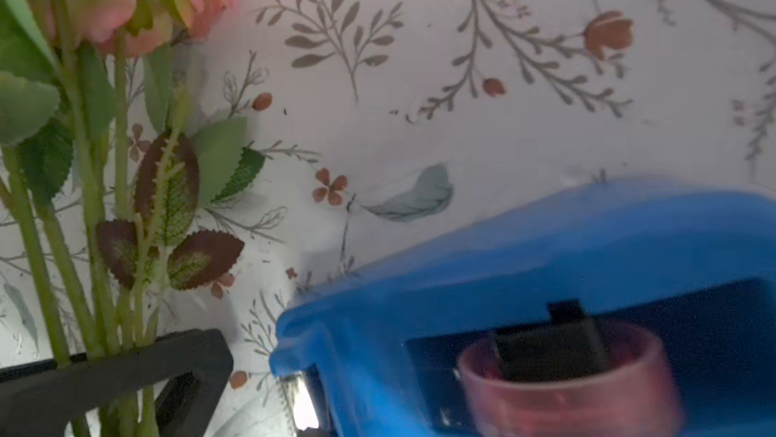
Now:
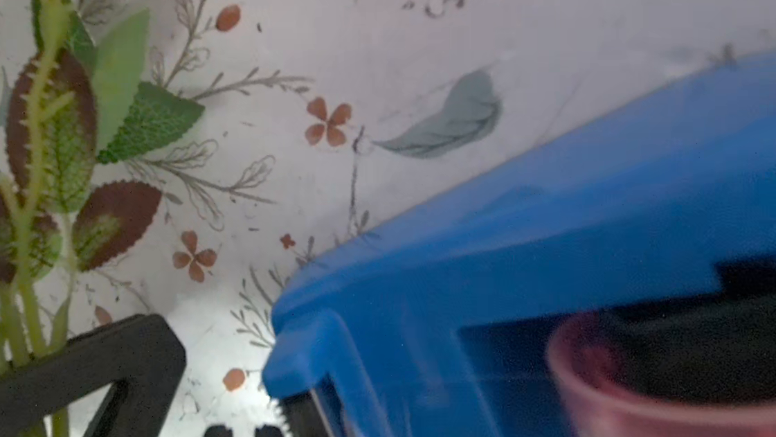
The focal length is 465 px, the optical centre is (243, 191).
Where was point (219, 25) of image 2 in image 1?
[255, 106]
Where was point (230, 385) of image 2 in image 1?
[234, 384]
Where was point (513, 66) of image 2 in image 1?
[463, 165]
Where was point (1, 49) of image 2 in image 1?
hidden
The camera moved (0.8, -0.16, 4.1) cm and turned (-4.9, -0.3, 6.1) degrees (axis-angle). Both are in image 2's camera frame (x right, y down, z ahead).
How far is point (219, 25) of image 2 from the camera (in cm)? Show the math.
Match in image 1: (255, 106)
Lens distortion: small, but non-square pixels can throw off triangulation
Estimated depth ≈ 13.0 cm
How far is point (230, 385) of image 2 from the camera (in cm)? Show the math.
Match in image 1: (234, 384)
Lens distortion: small, but non-square pixels can throw off triangulation
Estimated depth ≈ 14.1 cm
